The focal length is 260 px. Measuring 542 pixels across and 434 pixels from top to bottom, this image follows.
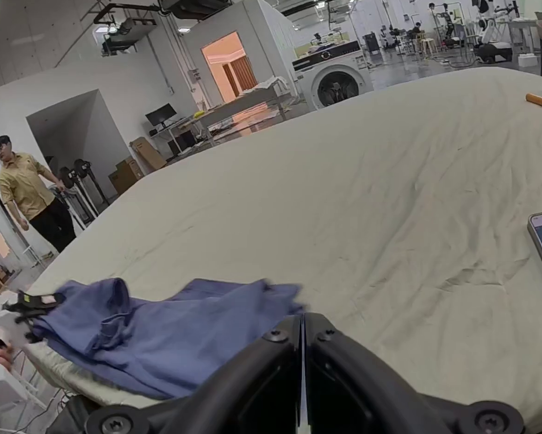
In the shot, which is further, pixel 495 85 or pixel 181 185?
pixel 181 185

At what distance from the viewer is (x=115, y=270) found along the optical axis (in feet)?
1.831

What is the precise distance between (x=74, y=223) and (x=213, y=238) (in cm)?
449.8

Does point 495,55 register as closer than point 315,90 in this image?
No

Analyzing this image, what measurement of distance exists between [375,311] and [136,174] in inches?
236.79

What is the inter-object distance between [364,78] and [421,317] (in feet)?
7.108

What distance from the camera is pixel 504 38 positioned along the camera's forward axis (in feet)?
8.926

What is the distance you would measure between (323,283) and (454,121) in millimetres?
464

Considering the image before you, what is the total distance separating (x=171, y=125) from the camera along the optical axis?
583.6 cm

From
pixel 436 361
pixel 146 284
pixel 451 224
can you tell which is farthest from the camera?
pixel 146 284

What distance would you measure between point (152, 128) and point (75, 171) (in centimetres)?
296.6

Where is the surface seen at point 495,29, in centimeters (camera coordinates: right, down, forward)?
(373.3, -321.2, 253.1)

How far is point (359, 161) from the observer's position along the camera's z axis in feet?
1.569

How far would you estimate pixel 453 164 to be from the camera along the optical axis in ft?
1.094

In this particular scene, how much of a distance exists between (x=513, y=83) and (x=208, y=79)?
7.459 metres

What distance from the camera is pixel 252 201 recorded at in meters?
0.534

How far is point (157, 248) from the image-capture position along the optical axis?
554 millimetres

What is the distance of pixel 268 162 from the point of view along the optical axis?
70.6cm

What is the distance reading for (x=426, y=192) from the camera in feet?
1.042

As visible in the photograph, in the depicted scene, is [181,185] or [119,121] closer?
[181,185]

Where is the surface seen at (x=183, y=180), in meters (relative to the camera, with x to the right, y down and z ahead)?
(-0.329, -0.131, 0.949)

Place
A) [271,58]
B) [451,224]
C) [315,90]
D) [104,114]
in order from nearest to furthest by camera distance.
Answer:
[451,224] → [315,90] → [104,114] → [271,58]

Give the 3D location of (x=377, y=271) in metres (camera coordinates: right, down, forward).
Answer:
(0.112, 0.059, 0.260)
